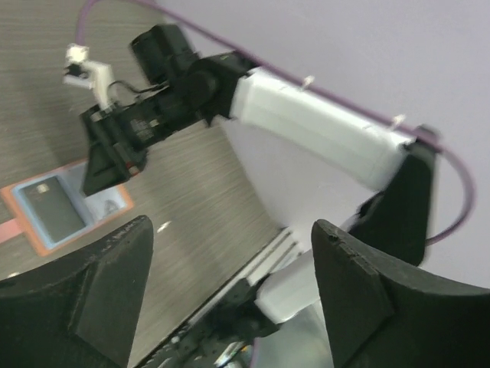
**Question:** what length is the black VIP credit card
Tell me briefly.
**Answer:** It comes to about 8.4 centimeters.

**Question:** How far into the scene is the black VIP credit card, counting from the camera? Tell me briefly.
**Answer:** Around 46.0 centimeters.

